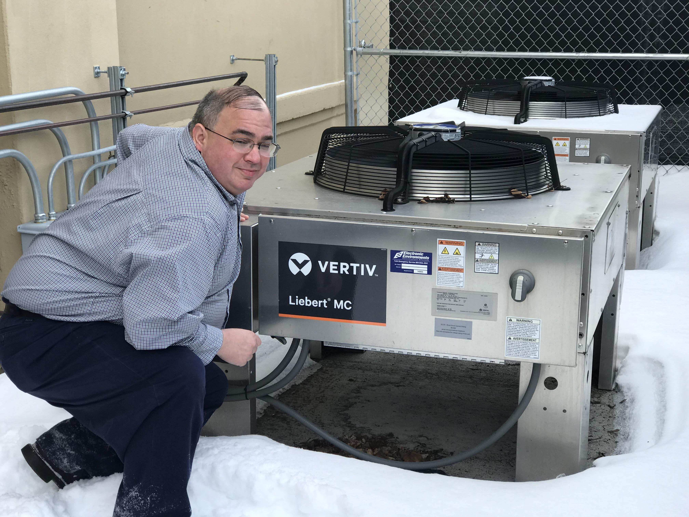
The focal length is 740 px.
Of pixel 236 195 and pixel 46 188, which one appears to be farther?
pixel 46 188

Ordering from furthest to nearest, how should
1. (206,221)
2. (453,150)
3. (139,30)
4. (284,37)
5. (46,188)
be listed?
(284,37)
(139,30)
(46,188)
(453,150)
(206,221)

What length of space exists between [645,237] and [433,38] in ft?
11.3

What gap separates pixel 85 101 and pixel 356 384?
74.0 inches

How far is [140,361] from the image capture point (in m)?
1.87

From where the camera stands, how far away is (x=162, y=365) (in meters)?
1.86

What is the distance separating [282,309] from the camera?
2.23 metres

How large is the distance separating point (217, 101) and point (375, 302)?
0.71 metres

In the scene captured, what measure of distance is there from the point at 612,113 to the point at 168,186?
321 cm

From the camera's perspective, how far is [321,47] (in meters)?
7.28

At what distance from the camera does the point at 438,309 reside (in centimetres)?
209

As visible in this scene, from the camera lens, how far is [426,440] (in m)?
2.76

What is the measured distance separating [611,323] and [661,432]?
0.62 m

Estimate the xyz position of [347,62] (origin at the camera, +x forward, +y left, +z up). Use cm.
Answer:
(527, -2, 139)

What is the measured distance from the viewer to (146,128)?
7.84 ft

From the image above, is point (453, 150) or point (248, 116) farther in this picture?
point (453, 150)

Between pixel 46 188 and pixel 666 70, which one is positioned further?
pixel 666 70

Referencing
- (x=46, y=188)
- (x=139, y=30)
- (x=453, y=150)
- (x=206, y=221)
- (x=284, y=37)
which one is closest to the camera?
(x=206, y=221)

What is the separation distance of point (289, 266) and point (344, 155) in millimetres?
513

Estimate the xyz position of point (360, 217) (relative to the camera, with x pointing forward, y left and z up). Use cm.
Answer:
(210, -4, 12)

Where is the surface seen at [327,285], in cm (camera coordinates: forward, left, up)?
(217, 5, -8)

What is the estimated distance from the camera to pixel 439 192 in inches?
89.7

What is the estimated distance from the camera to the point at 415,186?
7.47 ft
